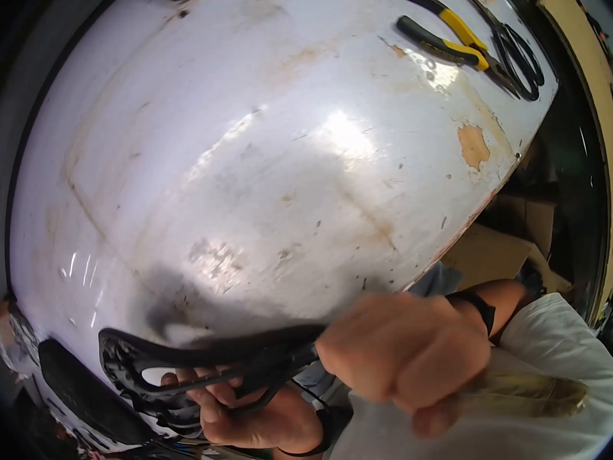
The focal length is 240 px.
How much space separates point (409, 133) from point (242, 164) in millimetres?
128

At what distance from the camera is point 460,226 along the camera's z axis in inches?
7.12

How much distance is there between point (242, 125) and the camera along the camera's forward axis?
5.99 inches

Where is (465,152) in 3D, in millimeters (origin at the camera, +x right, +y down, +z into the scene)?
(138, -67, 164)

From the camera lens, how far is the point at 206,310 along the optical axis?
7.31 inches

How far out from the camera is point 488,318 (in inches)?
7.36

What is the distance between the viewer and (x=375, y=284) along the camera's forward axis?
18.8 cm

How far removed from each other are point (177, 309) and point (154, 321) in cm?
3.7

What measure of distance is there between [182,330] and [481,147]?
1.074 feet

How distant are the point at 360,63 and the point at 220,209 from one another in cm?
15.3

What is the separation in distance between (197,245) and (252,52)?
0.504 feet

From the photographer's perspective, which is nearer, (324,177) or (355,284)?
(324,177)

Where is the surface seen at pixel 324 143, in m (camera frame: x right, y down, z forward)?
(0.012, -0.061, 0.159)

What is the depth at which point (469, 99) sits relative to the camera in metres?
0.152

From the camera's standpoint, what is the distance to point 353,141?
0.159 m

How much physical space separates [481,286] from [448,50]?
0.855 ft

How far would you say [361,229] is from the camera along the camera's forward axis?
17.5cm

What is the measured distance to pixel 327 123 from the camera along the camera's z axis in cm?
15.5

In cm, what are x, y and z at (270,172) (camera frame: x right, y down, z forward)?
(-2.5, -4.0, 16.2)

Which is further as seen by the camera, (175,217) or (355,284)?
(355,284)
